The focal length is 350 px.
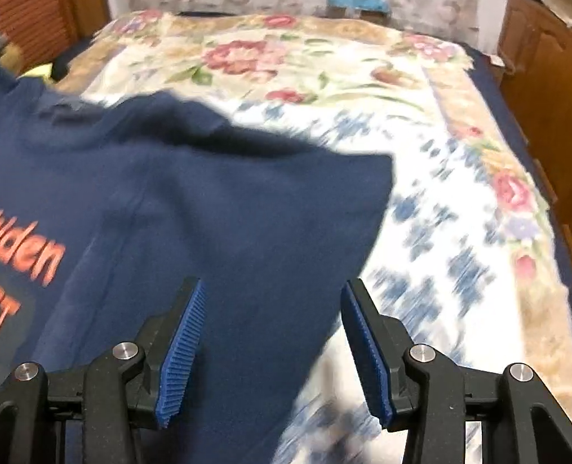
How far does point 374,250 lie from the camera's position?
189mm

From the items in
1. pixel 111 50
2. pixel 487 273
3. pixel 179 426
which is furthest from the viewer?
pixel 111 50

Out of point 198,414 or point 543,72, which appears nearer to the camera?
point 198,414

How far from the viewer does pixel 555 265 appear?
496 millimetres

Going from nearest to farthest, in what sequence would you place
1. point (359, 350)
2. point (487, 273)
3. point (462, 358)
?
point (359, 350), point (462, 358), point (487, 273)

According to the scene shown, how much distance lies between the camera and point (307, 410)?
0.14m

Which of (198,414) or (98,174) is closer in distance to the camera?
(198,414)

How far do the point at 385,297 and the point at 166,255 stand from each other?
117 mm

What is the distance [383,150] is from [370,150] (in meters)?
0.01

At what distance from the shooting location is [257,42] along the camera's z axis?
1.03m

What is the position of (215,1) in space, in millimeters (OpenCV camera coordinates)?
(-416, -1370, 1708)

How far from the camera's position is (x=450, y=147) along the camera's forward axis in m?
0.24

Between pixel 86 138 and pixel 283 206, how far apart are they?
17.6 cm

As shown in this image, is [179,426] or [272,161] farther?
[272,161]

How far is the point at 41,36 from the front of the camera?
0.86m

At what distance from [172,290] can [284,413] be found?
3.22 inches

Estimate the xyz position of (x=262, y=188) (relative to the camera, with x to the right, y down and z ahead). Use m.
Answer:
(-0.014, -0.026, 0.208)

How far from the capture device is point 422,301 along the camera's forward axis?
16.9 centimetres

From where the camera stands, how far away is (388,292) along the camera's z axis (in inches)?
6.81

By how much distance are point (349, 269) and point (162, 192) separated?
122 mm

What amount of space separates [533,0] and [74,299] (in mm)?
2032

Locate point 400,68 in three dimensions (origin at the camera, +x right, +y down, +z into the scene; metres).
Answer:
(0.358, -0.494, 0.939)

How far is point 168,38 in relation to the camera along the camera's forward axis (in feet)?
3.57
